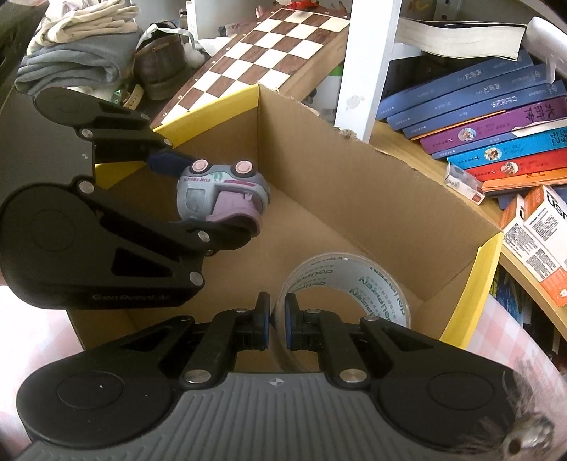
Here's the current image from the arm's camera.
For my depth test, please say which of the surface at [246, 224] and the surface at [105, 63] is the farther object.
The surface at [105, 63] is the farther one.
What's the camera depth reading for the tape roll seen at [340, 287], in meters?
Somewhere near 0.169 m.
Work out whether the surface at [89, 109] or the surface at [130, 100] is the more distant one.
My answer is the surface at [130, 100].
